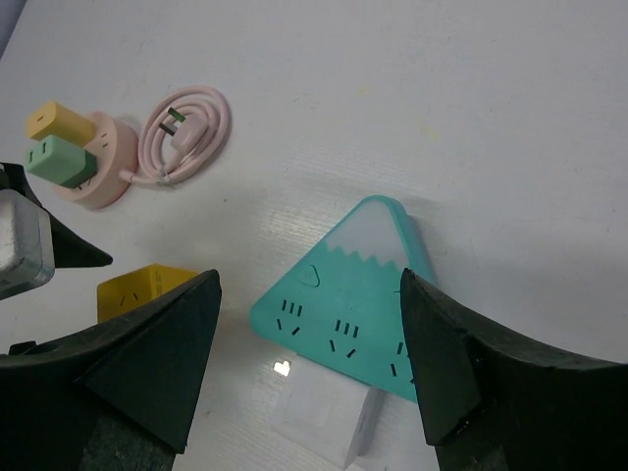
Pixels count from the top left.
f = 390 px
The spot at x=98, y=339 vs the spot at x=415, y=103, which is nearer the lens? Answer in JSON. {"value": "spot at x=98, y=339"}
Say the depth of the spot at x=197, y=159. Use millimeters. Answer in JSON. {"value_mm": 357}
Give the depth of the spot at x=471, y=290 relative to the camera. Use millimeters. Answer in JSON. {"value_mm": 254}
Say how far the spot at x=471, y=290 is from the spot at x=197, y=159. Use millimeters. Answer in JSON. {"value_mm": 260}
